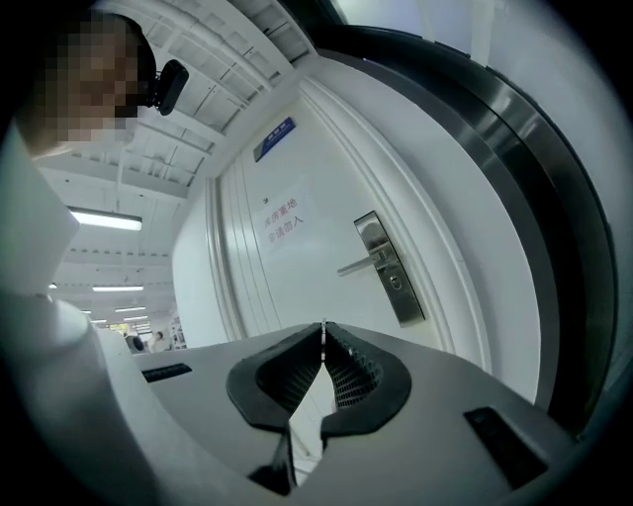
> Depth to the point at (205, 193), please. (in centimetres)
90.6
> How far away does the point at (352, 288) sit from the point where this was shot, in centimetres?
43.0
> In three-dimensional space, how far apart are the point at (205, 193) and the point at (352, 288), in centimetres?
118.5
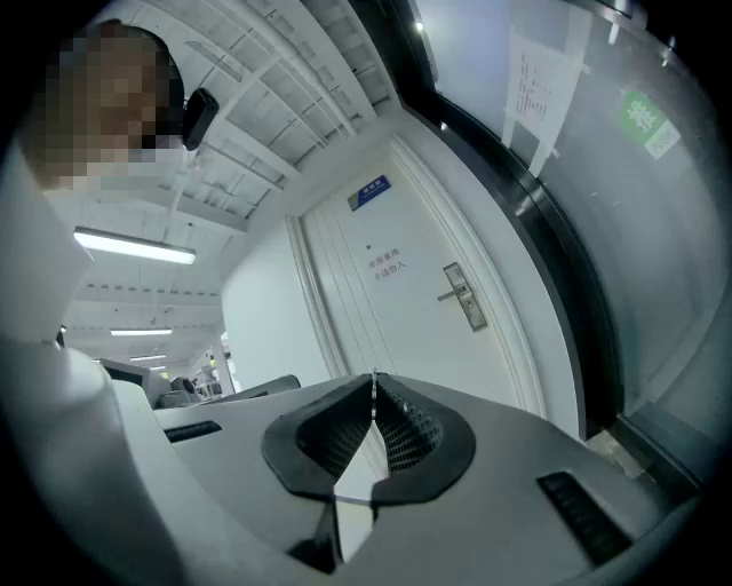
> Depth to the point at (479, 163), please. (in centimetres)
66.2
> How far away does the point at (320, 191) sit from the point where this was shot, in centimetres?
115.3
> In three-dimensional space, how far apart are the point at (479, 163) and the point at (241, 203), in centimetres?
205.2
